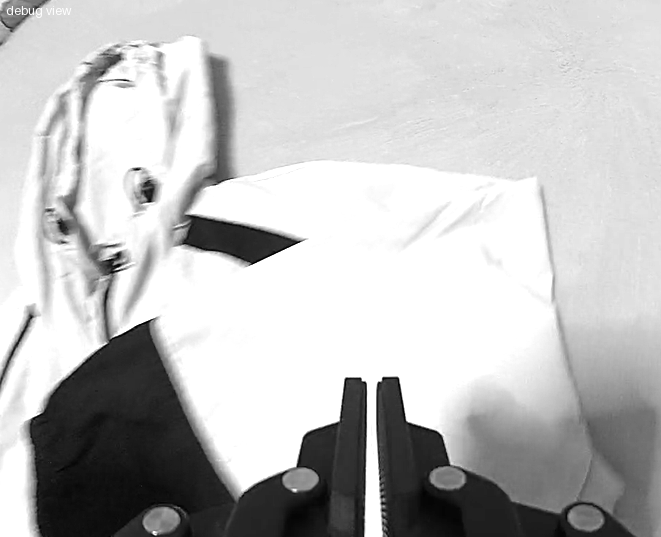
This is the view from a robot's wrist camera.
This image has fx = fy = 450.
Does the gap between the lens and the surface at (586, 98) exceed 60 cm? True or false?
False
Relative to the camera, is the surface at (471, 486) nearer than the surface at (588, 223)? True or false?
True
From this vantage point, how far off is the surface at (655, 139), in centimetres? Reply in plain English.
The camera's distance to the surface at (655, 139) comes out to 22.2 cm.
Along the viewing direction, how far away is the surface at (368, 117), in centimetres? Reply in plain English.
The depth of the surface at (368, 117) is 30.2 cm.
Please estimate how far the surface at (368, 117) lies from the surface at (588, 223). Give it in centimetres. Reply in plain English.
distance from the surface at (368, 117) to the surface at (588, 223) is roughly 16.6 cm
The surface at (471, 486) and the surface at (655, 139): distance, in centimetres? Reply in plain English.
The surface at (655, 139) lies at a distance from the surface at (471, 486) of about 26.7 cm.
